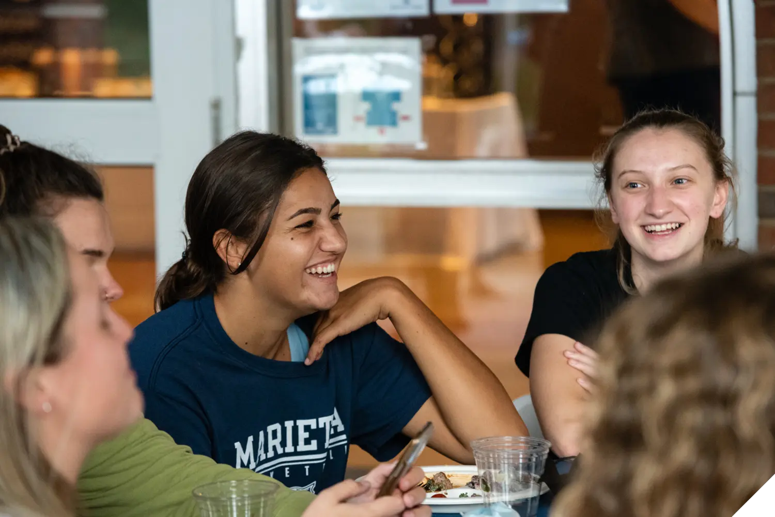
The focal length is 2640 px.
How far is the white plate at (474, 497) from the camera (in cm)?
417.1
